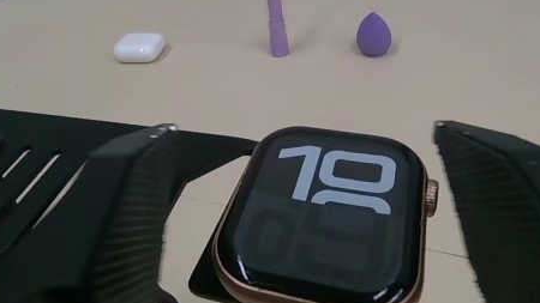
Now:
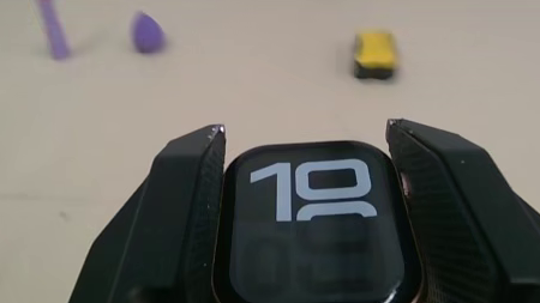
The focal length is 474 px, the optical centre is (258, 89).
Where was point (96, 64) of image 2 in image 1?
[318, 64]
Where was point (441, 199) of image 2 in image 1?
on the gripper
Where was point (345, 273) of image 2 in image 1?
on the gripper
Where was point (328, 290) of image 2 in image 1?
on the gripper
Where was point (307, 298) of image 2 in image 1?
on the gripper
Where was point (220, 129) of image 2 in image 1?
on the gripper
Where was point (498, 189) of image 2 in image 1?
on the gripper
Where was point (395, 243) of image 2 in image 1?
on the gripper
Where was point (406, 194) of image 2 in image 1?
on the gripper
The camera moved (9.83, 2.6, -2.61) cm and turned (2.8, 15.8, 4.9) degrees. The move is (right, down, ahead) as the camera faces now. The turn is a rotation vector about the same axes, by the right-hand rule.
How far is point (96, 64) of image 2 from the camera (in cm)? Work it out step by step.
Same point in image 1: (318, 64)
Lens distortion: small
Corrected for the turn = (318, 64) rotated by (-2.8, -15.8, -4.9) degrees = (185, 88)
Parallax in x = 185 - 96 = 89 px
Pixels from centre = 185 - 258 = -73 px
Depth = (focal length * move right - pixels from centre * move ahead) / parallax = (474 * 9.83 - (-73) * (-2.61)) / 89 = (4659.42 - 190.53) / 89 = 4468.89 / 89 = 50.2 cm
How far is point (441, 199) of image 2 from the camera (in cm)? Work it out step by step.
Same point in image 1: it moves with the camera, so can't triangulate
Depth by eye ≈ 7.6 cm
